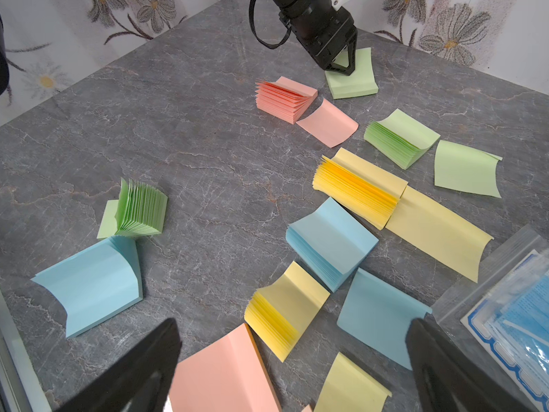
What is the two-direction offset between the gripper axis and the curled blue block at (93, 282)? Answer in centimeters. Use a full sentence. The alignment correction needed for the curled blue block at (93, 282) in the gripper's frame is 22.6 cm left and 10.5 cm down.
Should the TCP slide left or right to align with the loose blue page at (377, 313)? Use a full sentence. For alignment with the loose blue page at (377, 313), the direction of travel is right.
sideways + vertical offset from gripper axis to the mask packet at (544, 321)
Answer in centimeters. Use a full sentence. To line the gripper up with the mask packet at (544, 321) in its own frame, it should move 24.3 cm right and 11.1 cm down.
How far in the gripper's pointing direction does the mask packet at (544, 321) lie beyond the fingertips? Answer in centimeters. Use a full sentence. Along the gripper's pointing direction, the mask packet at (544, 321) lies ahead of the fingertips by 9.1 cm.
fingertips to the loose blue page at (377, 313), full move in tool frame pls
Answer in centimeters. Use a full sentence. The fingertips will meet the loose blue page at (377, 313) after a gripper-frame move of 8.8 cm right, 11.9 cm down and 10.6 cm forward.
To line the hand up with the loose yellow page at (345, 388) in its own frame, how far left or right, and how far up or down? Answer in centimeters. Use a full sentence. The sideways and vertical offset from the gripper's axis to the loose yellow page at (345, 388) is 4.8 cm right and 15.6 cm down.
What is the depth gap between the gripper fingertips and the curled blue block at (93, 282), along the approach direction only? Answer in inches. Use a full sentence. The approach-axis offset between the TCP and the curled blue block at (93, 282) is 5.1 in.
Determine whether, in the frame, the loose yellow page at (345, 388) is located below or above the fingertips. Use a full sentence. The loose yellow page at (345, 388) appears below the fingertips in the frame.
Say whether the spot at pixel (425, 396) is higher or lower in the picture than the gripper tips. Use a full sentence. The spot at pixel (425, 396) is lower in the picture.
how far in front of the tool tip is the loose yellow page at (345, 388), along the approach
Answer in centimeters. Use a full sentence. The forward distance from the fingertips along the gripper's pointing direction to the loose yellow page at (345, 388) is 5.9 cm.
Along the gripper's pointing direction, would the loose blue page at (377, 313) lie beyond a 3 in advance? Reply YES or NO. YES.
